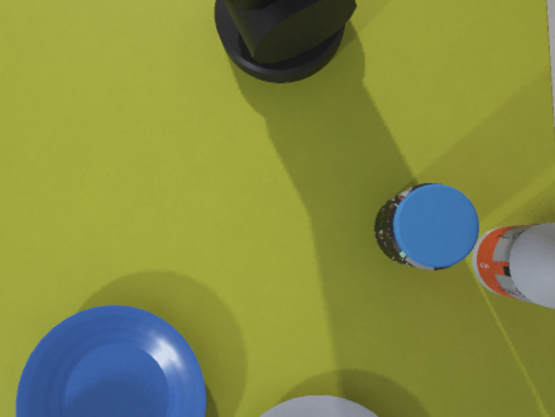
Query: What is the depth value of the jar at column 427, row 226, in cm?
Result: 43.1
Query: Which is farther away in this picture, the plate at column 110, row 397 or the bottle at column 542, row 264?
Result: plate
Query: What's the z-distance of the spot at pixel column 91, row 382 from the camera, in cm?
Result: 55.2
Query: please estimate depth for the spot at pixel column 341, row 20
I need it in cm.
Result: 48.2
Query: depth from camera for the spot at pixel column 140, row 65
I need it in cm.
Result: 57.3
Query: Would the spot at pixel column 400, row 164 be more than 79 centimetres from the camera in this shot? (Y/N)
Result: N
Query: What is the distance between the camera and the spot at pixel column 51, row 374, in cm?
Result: 54.7
